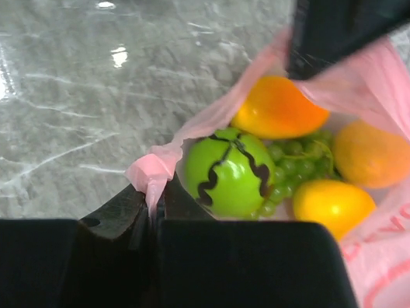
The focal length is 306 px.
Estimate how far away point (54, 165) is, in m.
0.291
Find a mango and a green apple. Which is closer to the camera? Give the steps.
Mango: pixel (279, 108), depth ≈ 28.9 cm
Green apple: pixel (226, 173), depth ≈ 24.3 cm
Compare the depths: 24.3 < 28.9
Closer: green apple
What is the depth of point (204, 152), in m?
0.257
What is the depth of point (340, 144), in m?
0.320
